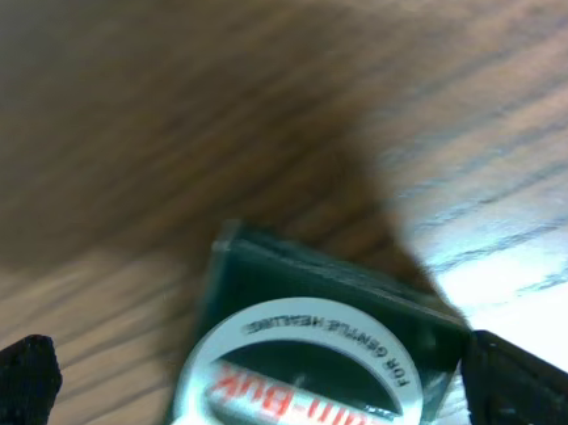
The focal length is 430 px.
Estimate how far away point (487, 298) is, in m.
0.12
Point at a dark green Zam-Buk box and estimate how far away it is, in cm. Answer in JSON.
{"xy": [323, 360], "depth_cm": 9.8}
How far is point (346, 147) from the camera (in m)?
0.11
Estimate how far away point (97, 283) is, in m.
0.13
